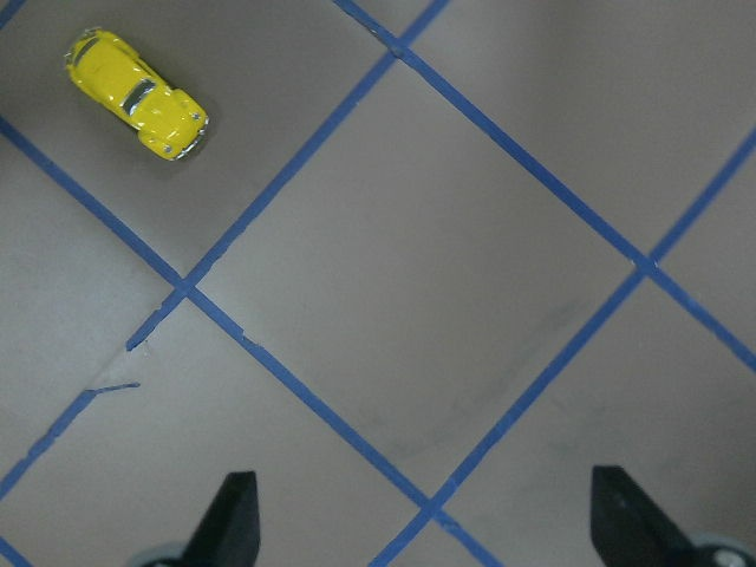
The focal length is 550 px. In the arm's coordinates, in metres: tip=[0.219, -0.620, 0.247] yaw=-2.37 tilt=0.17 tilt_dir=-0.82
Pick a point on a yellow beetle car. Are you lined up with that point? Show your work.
Yellow beetle car: at (106, 67)
Spot straight below the gripper: (397, 381)
Gap right in the image ≈ -0.195 m
Gap up in the image ≈ 0.223 m
Image right, in the arm's axes = (cos(yaw), sin(yaw)) = (cos(-2.37), sin(-2.37)) = (-0.717, -0.697)
Image up, in the arm's axes = (-sin(yaw), cos(yaw)) = (0.697, -0.717)
Move = gap right × image right + gap up × image up = -0.195 × (-0.717, -0.697) + 0.223 × (0.697, -0.717) = (0.295, -0.024) m
Target = tip + move = (0.219, -0.620) + (0.295, -0.024) = (0.514, -0.644) m
Length of the move = √(0.295² + (-0.024)²) = 0.296 m
Lined up (within 0.02 m)? 0.296 ≥ 0.02, so no
